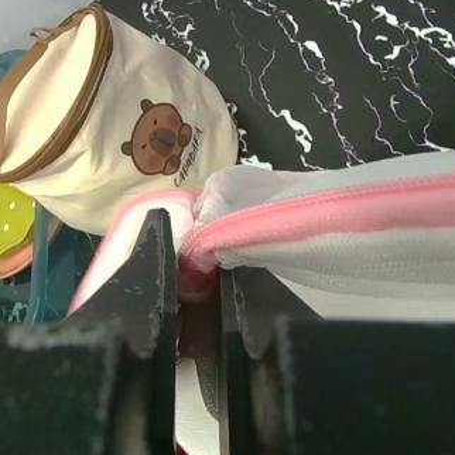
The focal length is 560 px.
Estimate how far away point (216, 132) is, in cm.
51.4
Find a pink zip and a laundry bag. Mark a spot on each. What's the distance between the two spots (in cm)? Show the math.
Pink zip: at (450, 201), depth ≈ 10.6 cm
Laundry bag: at (105, 117), depth ≈ 42.5 cm
Offset in the image plane ≈ 13.2 cm
Depth offset = 42.5 - 10.6 = 31.9 cm
Straight-line distance = √(offset in the image plane² + depth offset²) = √(13.2² + 31.9²) = 34.5 cm
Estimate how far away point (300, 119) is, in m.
0.516
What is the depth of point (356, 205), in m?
0.107
